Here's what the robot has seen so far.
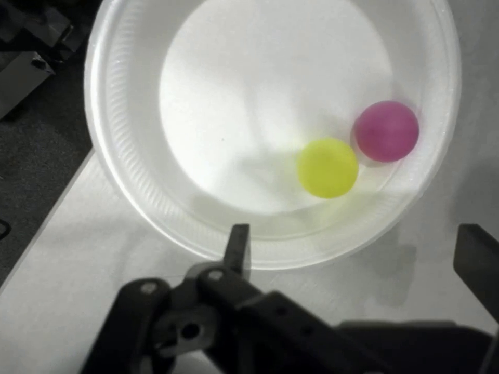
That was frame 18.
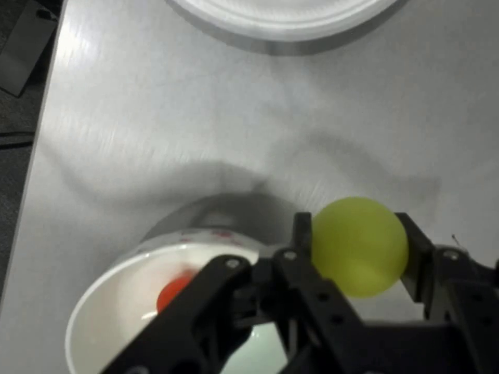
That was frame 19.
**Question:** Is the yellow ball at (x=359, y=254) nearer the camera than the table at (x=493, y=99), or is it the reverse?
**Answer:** the yellow ball

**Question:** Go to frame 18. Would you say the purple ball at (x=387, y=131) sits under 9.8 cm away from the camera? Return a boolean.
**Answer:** false

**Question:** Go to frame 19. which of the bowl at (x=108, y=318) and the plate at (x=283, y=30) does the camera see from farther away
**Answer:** the bowl

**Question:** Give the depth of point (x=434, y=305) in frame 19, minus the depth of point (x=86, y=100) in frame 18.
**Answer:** -9.6 cm

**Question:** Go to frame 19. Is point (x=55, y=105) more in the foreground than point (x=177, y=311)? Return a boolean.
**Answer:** false

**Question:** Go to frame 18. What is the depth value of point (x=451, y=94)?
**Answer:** 23.9 cm

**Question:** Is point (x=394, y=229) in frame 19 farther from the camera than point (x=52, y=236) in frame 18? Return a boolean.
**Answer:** false

